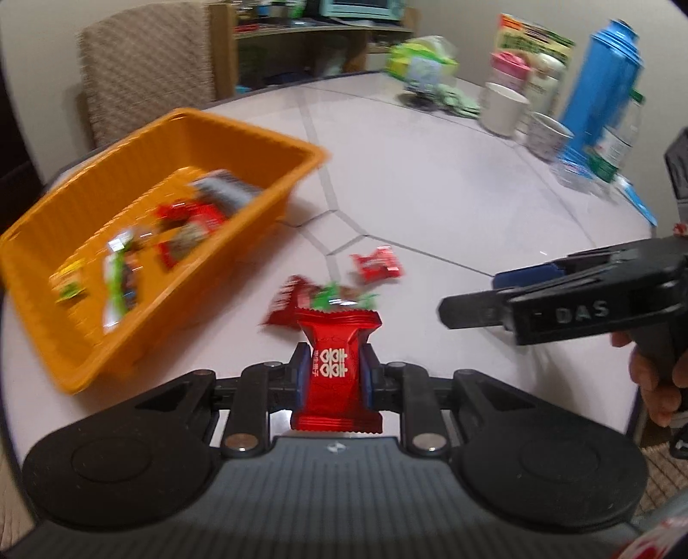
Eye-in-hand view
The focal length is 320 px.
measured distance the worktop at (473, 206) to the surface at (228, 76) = 0.881 meters.
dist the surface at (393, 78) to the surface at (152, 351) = 0.738 meters.
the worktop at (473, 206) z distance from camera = 0.359 meters.
